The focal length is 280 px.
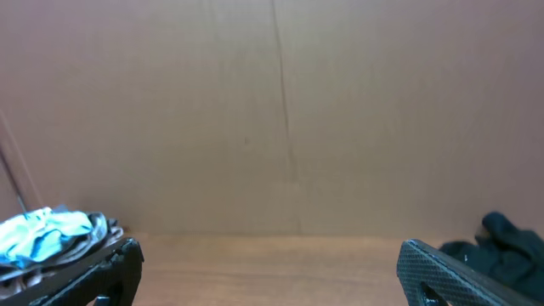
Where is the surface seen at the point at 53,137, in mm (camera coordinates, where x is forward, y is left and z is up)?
(782, 617, 42)

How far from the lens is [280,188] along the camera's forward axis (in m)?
0.657

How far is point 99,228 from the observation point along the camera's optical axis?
65.3 centimetres

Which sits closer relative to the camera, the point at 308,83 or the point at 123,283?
the point at 123,283

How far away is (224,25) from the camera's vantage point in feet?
1.925

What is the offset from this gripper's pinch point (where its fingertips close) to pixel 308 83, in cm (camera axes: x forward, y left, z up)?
(48.8, -8.2, 17.8)

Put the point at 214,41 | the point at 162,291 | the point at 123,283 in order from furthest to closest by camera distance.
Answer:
the point at 214,41 → the point at 162,291 → the point at 123,283

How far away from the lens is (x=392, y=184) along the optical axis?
59.2cm

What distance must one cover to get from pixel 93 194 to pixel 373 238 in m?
0.776

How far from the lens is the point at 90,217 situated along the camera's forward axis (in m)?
0.682

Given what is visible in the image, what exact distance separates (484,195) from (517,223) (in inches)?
3.34

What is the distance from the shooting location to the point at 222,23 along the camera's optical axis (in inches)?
23.11

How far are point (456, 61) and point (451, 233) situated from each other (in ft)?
1.160

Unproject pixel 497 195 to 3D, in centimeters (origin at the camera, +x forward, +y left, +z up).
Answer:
(54.7, -45.7, -8.7)

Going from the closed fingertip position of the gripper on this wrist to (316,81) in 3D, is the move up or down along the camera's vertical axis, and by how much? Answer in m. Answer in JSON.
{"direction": "up", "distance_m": 0.183}

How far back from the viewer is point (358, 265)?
534 millimetres

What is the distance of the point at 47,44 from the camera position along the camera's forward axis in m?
0.704

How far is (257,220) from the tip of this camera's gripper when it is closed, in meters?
0.615

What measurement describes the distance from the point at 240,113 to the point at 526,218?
2.055 feet

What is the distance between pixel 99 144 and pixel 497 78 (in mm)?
926

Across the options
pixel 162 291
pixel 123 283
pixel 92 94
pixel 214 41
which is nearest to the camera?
pixel 123 283

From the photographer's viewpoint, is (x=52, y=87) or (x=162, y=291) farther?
(x=52, y=87)

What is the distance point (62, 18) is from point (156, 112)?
0.329 m

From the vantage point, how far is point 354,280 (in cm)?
49.4

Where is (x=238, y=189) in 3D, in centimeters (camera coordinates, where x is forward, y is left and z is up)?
(68.4, 7.7, -9.5)

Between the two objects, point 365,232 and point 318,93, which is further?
point 365,232

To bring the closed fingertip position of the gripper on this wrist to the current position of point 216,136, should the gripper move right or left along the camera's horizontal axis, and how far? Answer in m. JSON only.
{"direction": "left", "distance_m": 0.127}
